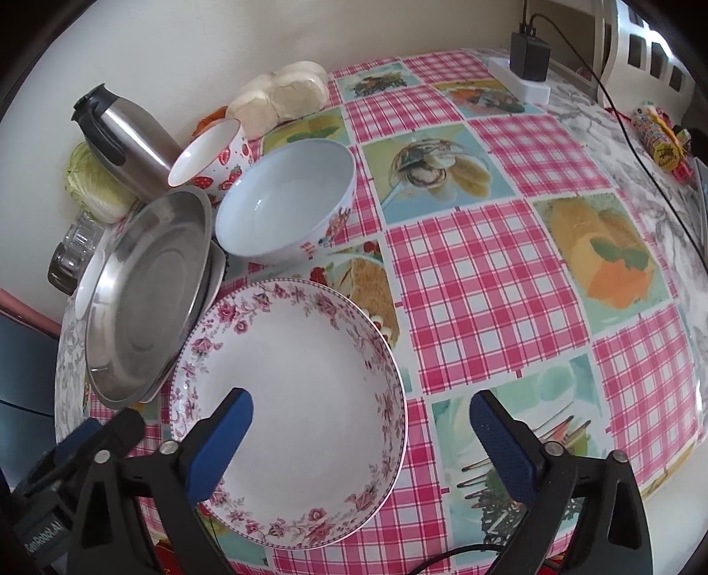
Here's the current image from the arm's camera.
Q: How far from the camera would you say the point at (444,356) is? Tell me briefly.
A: Maybe 159 mm.
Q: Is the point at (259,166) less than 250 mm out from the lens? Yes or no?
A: yes
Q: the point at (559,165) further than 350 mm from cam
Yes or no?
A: no
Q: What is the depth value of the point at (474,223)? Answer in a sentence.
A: The depth is 183 mm.
